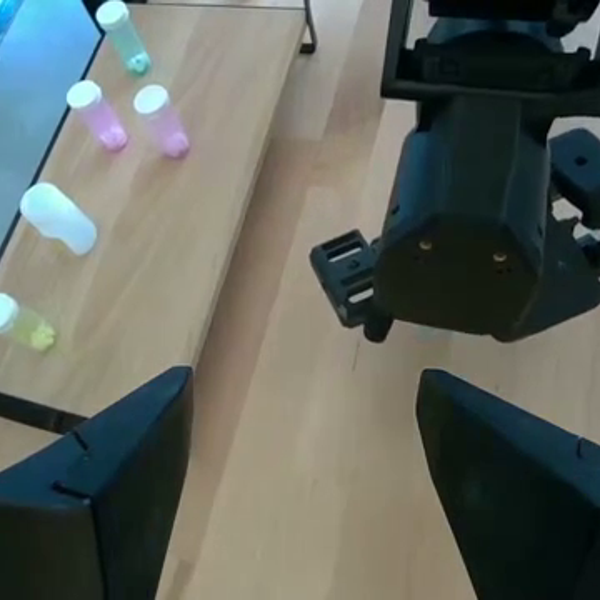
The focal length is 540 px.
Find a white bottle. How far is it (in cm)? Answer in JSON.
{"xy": [50, 210], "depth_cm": 39.4}
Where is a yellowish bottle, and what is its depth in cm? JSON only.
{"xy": [7, 319], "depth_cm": 36.6}
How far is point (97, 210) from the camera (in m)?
0.45
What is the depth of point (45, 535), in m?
0.05
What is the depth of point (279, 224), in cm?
46.8
